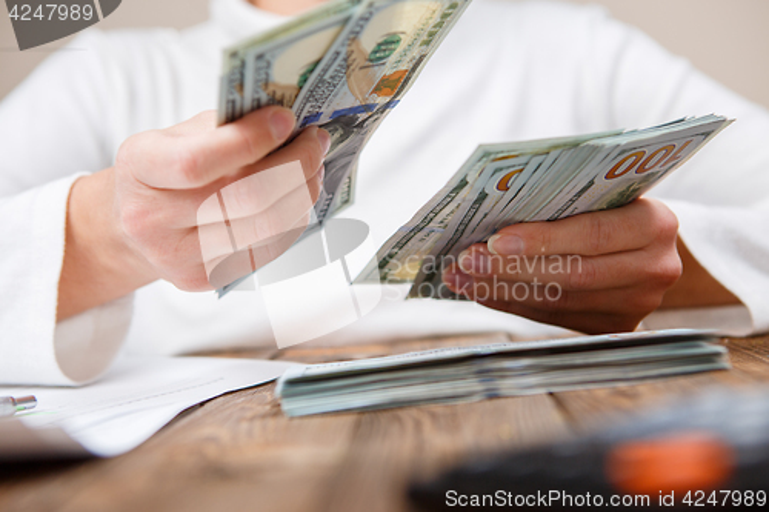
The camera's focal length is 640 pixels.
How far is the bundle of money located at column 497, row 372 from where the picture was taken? Looks like 19.7 cm.
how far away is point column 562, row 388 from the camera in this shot Looks like 19.8 cm.
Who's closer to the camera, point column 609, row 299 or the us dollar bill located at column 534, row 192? The us dollar bill located at column 534, row 192 is closer.
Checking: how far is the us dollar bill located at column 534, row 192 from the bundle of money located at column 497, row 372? Just about 8.3 cm.
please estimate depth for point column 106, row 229 26.4 cm from the camera.
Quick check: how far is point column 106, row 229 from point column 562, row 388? approx 19.0 cm
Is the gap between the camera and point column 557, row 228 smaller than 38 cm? Yes
